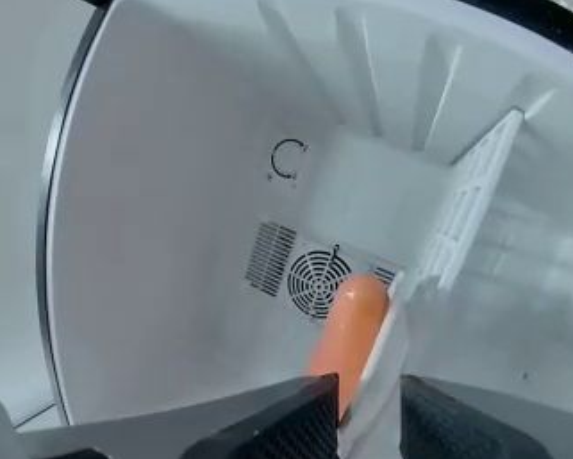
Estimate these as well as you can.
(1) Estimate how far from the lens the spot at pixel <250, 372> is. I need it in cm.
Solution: 35.9 cm
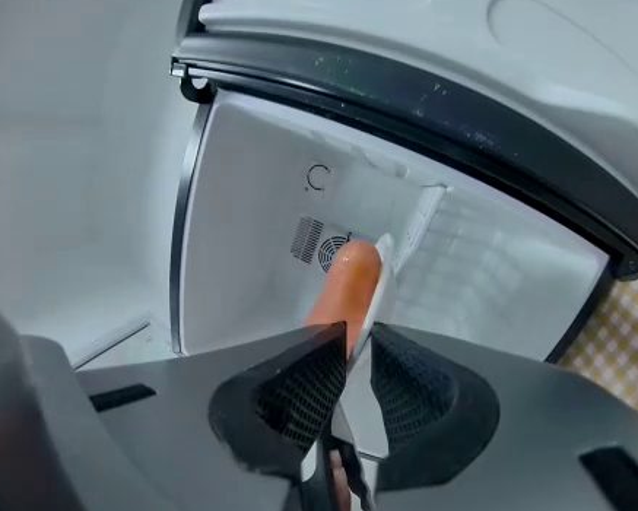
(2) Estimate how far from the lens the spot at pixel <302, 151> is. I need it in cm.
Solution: 35.2 cm
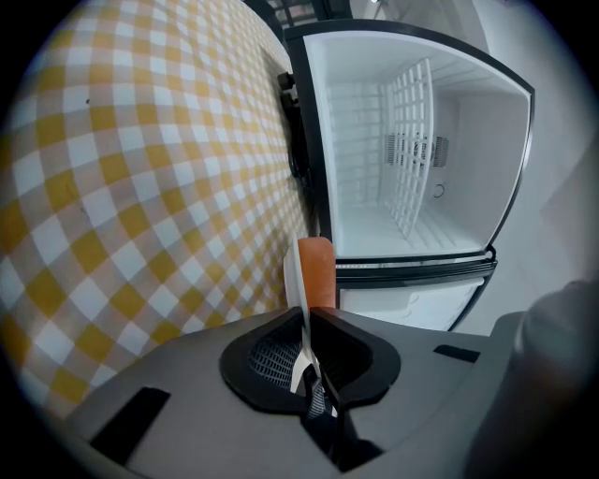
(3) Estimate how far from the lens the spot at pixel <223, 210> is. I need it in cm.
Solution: 8.0 cm
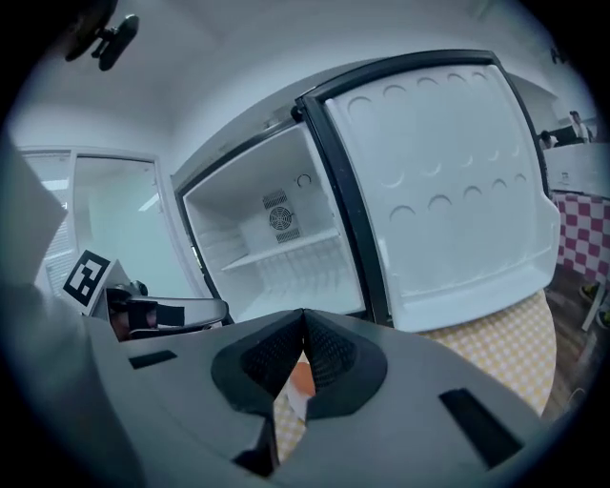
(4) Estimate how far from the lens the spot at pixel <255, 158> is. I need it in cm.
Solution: 30.3 cm
